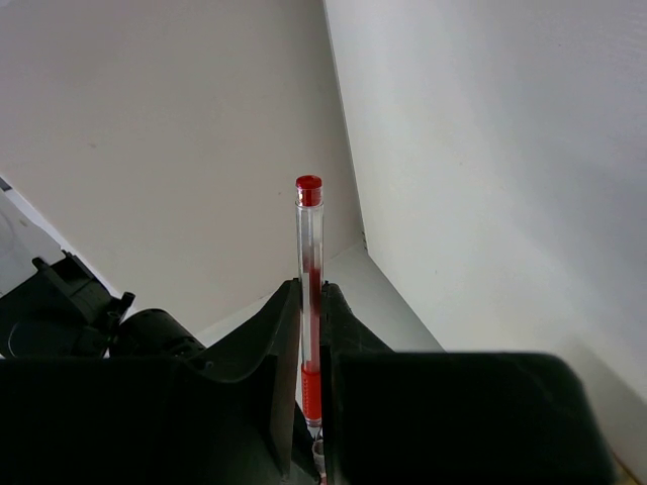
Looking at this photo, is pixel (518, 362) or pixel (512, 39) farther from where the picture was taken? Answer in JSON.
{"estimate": "pixel (512, 39)"}

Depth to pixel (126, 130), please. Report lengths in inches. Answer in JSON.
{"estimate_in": 26.1}

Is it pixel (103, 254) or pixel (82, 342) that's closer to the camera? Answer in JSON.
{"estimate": "pixel (82, 342)"}

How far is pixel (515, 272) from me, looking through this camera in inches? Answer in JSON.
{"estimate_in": 17.4}

